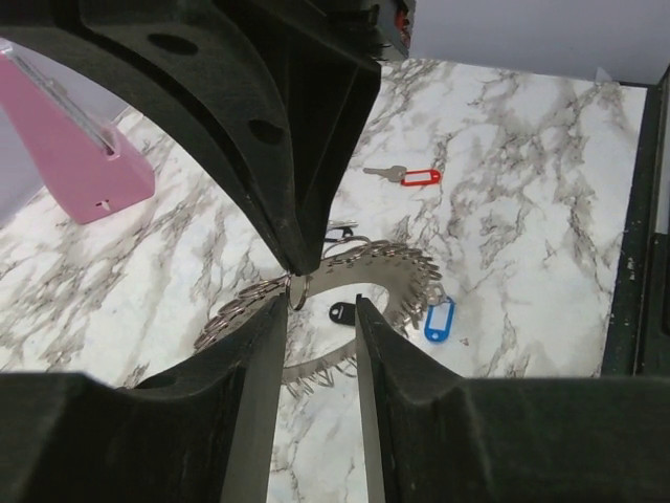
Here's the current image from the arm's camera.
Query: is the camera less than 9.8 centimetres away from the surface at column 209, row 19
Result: yes
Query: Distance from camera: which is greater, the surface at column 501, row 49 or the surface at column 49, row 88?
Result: the surface at column 501, row 49
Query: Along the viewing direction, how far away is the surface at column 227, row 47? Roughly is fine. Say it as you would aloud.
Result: seven centimetres
